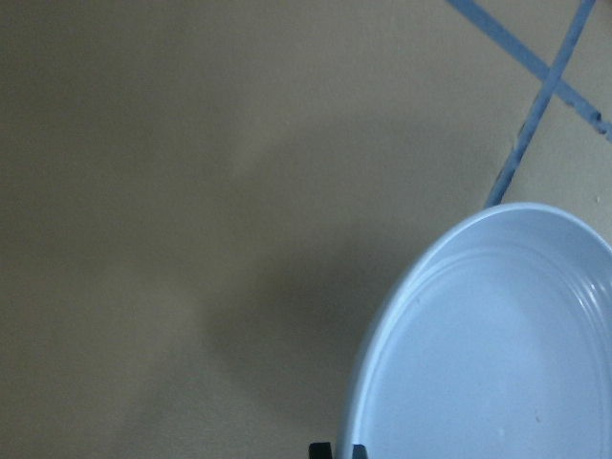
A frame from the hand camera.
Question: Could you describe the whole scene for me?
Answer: A smooth, pale, round dish with a raised rim sits at the lower right, partly cut off by the edge of the photo. It rests on a plain brownish-grey surface, much of it in shadow. Blue strips cross each other on the surface near the top right corner.

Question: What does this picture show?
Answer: It shows a close view of a pale round dish on a dull brownish surface marked with crossing blue lines.

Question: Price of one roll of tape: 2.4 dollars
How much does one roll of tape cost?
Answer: One roll of tape costs 2.4 dollars.

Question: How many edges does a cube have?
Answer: A cube has 12 edges.

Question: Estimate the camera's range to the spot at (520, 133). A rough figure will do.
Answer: 10 inches

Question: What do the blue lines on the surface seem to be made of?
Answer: They look like strips of tape.

